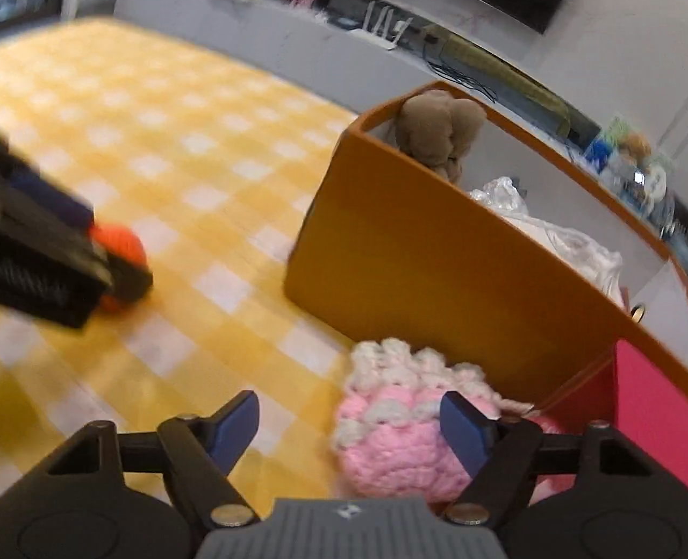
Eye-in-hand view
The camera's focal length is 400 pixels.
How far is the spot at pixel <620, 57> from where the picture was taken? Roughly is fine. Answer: 47 inches
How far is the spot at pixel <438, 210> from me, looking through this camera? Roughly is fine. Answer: 7 inches
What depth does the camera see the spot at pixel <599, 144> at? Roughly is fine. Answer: 56 inches
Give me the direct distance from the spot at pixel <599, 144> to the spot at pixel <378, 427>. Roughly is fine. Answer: 71 inches
